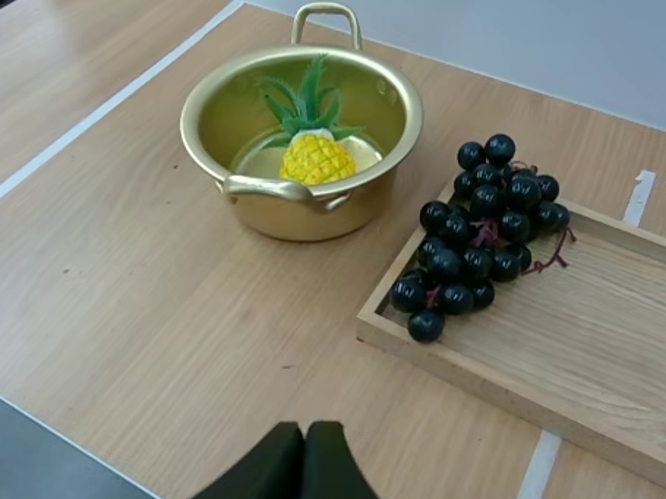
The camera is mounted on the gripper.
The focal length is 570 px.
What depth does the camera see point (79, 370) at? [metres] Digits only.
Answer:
0.360
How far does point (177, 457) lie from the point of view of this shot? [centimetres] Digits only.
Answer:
32.0
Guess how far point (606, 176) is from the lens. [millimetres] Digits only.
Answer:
445
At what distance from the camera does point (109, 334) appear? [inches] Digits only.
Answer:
14.8
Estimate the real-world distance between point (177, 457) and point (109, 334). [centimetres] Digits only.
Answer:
10.2
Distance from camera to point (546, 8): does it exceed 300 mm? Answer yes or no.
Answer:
Yes
